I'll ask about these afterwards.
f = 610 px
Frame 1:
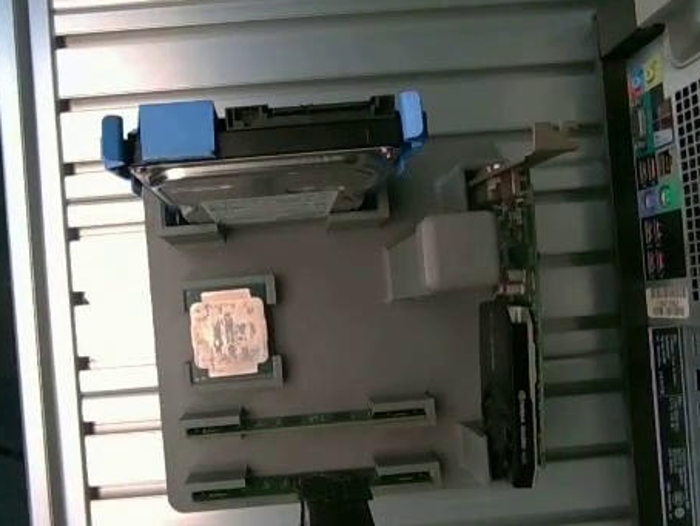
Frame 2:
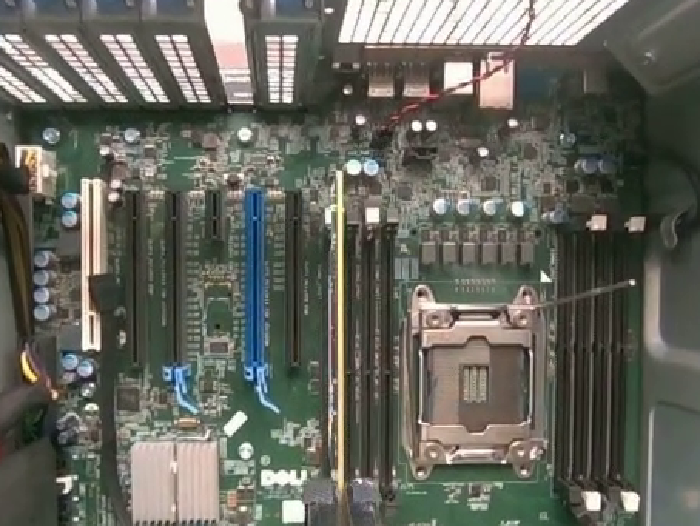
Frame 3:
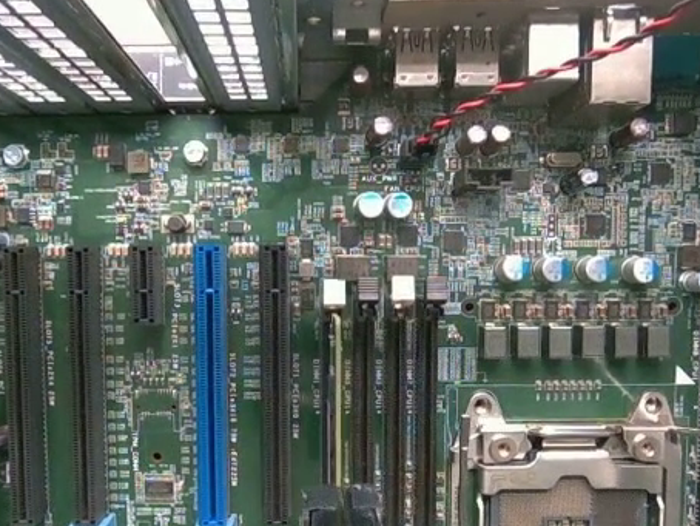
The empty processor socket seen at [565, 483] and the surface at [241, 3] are 17 centimeters apart.
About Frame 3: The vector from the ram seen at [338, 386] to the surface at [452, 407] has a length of 4 centimeters.
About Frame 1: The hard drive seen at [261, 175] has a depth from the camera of 23 centimeters.
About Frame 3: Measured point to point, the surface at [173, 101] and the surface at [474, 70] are 9 centimeters apart.
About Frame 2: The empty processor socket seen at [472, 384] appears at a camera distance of 32 centimeters.
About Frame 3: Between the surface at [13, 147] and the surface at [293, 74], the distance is 10 centimeters.
